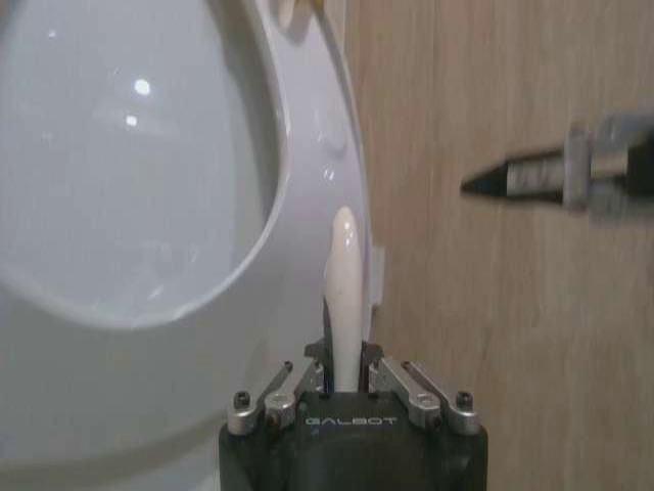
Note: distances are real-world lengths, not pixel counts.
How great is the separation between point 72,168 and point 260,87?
16.2 centimetres

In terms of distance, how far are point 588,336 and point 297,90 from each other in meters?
0.418

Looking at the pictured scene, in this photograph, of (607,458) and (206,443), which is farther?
(607,458)

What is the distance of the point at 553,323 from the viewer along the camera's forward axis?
17.57 inches

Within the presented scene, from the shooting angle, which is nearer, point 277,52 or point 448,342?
point 277,52

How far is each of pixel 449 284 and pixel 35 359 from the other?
0.535 meters

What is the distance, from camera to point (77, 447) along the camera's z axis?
0.653ft

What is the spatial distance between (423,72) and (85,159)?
1.928ft

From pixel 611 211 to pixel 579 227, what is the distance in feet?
1.058

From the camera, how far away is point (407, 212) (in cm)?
65.3

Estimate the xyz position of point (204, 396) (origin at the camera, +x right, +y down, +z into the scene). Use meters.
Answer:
(-0.091, 0.078, 0.241)

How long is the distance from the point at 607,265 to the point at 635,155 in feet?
1.059

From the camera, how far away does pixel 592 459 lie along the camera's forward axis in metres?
0.402

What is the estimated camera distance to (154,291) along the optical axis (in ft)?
0.876

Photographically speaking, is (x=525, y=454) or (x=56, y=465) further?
(x=525, y=454)

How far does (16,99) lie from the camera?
0.764ft

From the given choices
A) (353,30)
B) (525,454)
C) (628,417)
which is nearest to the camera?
(628,417)

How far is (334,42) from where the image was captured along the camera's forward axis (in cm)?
35.2

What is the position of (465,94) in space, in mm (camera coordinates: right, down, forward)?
(237, -207, 579)

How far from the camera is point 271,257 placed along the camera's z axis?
0.255 m

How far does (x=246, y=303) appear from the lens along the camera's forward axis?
0.248 meters

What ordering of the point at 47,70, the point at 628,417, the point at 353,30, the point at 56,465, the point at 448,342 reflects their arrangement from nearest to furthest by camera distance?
the point at 56,465 → the point at 47,70 → the point at 628,417 → the point at 448,342 → the point at 353,30

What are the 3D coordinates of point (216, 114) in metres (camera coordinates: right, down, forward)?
(-0.109, -0.100, 0.318)
